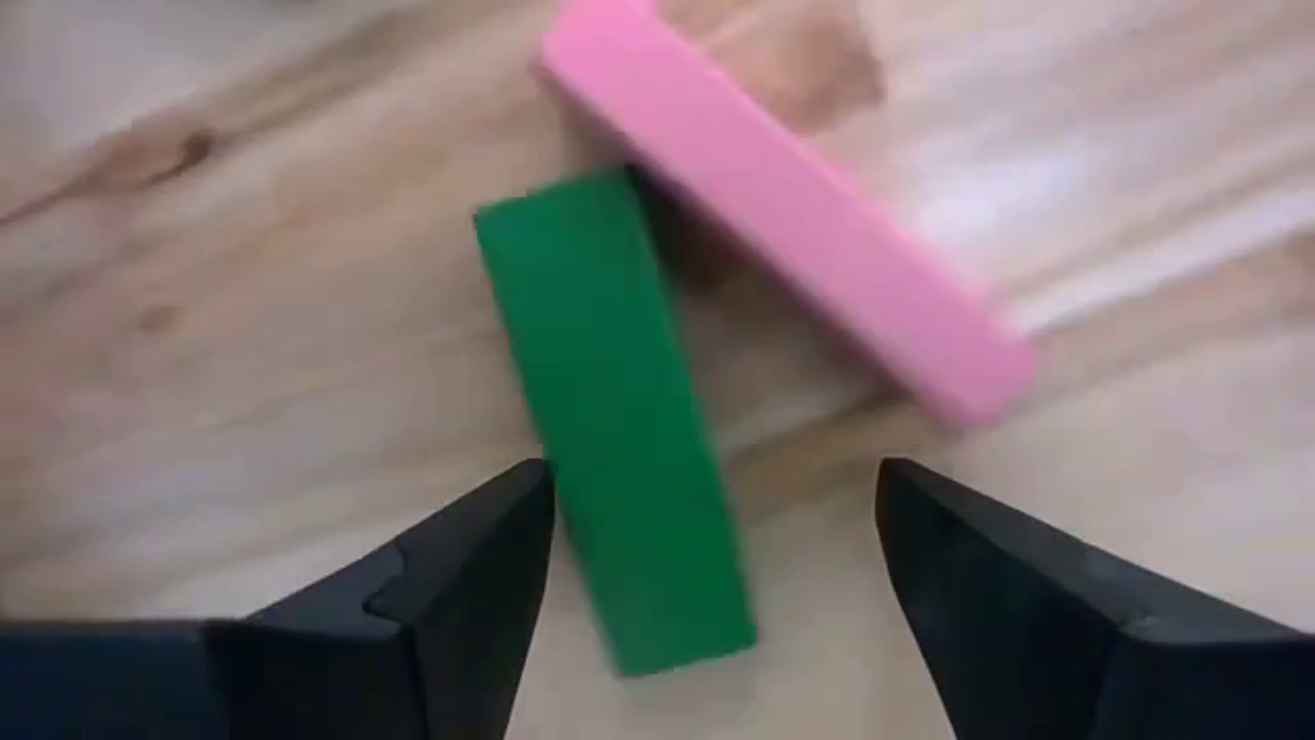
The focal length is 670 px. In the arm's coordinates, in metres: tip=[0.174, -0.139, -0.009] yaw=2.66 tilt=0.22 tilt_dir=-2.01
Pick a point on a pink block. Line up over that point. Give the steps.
Pink block: at (781, 206)
Spot straight below the gripper: (723, 491)
Gap right in the image ≈ 0.006 m
Gap up in the image ≈ 0.044 m
Image right, in the arm's axes = (cos(yaw), sin(yaw)) = (cos(2.66), sin(2.66)) = (-0.886, 0.463)
Image up, in the arm's axes = (-sin(yaw), cos(yaw)) = (-0.463, -0.886)
Move = gap right × image right + gap up × image up = 0.006 × (-0.886, 0.463) + 0.044 × (-0.463, -0.886) = (-0.026, -0.036) m
New position = tip + move = (0.174, -0.139) + (-0.026, -0.036) = (0.148, -0.175) m
Length of the move = √((-0.026)² + (-0.036)²) = 0.044 m
Lined up before the move (within 0.02 m)? 0.044 ≥ 0.02, so no
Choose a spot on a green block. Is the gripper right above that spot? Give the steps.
Green block: at (613, 494)
Spot straight below the gripper: (723, 491)
Gap right in the image ≈ -0.018 m
Gap up in the image ≈ 0.002 m
Image right, in the arm's axes = (cos(yaw), sin(yaw)) = (cos(2.66), sin(2.66)) = (-0.886, 0.463)
Image up, in the arm's axes = (-sin(yaw), cos(yaw)) = (-0.463, -0.886)
Move = gap right × image right + gap up × image up = -0.018 × (-0.886, 0.463) + 0.002 × (-0.463, -0.886) = (0.015, -0.010) m
New position = tip + move = (0.174, -0.139) + (0.015, -0.010) = (0.189, -0.149) m
Length of the move = √(0.015² + (-0.010)²) = 0.018 m
Lined up (within 0.02 m)? 0.018 < 0.02, so yes
